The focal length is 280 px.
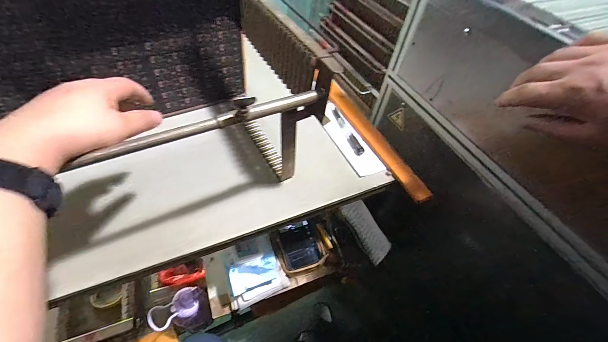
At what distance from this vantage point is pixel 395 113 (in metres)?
0.596

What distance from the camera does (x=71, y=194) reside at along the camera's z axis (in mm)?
408

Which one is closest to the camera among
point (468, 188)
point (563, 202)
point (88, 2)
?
point (563, 202)

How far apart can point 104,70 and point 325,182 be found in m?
0.405

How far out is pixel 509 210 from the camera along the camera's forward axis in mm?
423

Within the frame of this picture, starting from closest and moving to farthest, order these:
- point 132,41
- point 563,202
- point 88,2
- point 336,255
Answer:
point 563,202, point 88,2, point 132,41, point 336,255

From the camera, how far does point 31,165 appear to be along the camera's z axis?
0.199 m

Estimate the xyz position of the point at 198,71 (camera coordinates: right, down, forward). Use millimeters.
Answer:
(-198, -188, 522)

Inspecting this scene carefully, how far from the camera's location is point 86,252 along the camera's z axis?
14.82 inches

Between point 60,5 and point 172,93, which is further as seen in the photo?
point 172,93

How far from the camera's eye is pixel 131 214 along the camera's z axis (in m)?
0.428

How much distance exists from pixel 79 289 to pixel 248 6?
470mm

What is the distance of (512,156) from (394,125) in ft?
0.871

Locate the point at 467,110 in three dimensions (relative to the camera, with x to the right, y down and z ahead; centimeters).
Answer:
(25.2, -9.3, 42.6)

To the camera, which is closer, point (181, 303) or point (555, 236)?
point (555, 236)

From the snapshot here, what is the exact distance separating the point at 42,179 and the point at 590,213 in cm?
53.2

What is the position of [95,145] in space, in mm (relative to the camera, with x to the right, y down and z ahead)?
(-189, -23, 251)

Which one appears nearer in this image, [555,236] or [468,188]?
[555,236]

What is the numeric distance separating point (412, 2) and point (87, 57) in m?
0.532

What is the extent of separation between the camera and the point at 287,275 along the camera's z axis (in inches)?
24.10

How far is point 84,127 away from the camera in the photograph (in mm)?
243

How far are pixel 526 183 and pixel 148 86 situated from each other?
615 mm

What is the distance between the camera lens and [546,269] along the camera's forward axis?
402 mm
